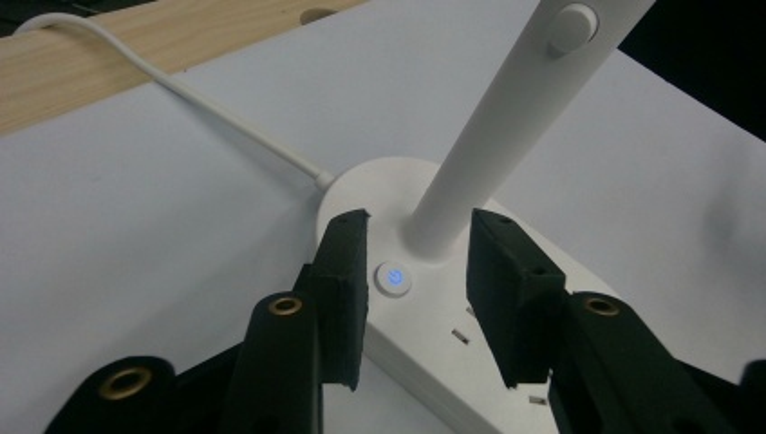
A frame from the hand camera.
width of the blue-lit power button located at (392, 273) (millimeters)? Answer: About 16 millimeters.
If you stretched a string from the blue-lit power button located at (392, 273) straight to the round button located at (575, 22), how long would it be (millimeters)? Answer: ~110 millimeters
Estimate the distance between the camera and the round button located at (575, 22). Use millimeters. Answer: 86 millimeters.
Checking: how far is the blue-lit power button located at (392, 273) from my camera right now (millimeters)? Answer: Depth: 165 millimeters.
